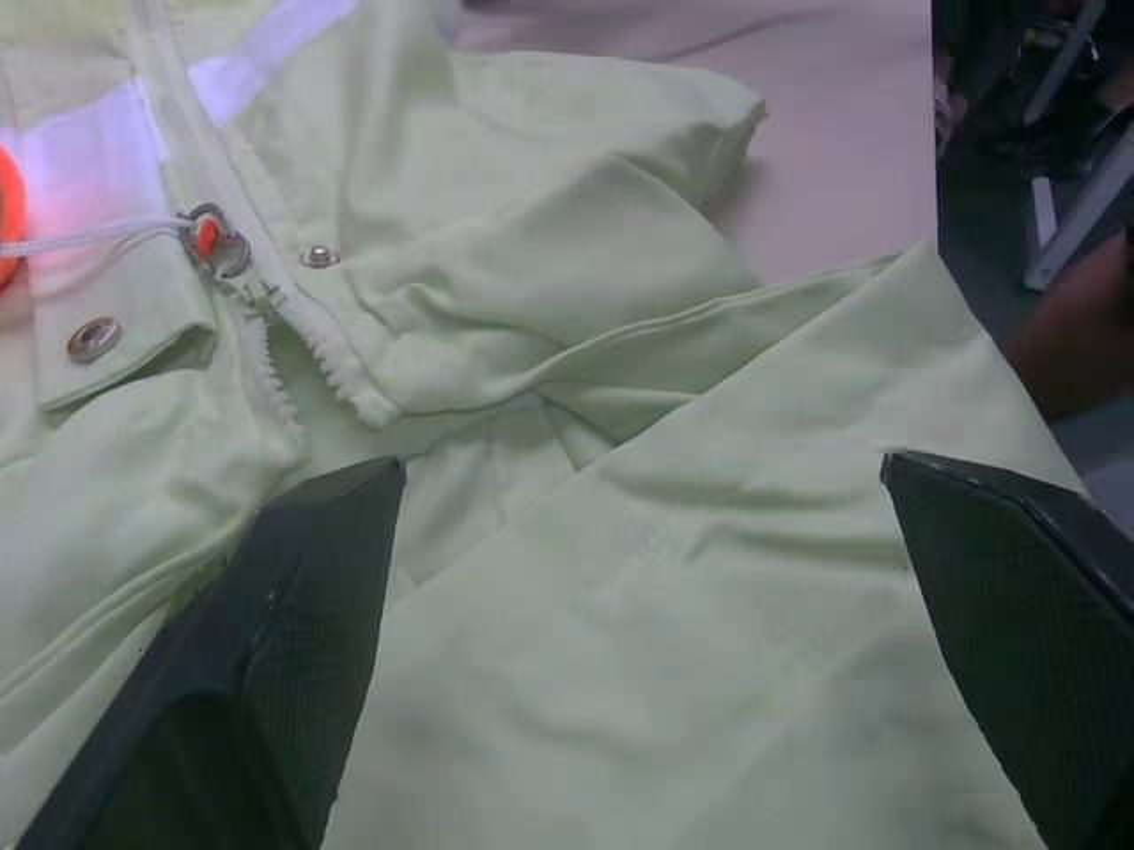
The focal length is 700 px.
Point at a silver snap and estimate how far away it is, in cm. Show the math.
Position in the image: (94, 339)
Edges: (72, 361), (113, 319)
Span in pixels = sqrt((113 - 72)^2 + (361 - 319)^2) = 59 px
True span ≈ 1.3 cm
Distance from the camera = focal length * true span / span in pixels = 700 * 1.3 / 59 = 15.4 cm
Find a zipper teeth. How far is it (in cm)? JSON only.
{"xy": [333, 367], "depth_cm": 14.8}
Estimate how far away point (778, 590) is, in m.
0.124
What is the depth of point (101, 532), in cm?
11.7
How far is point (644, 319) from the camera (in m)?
0.158
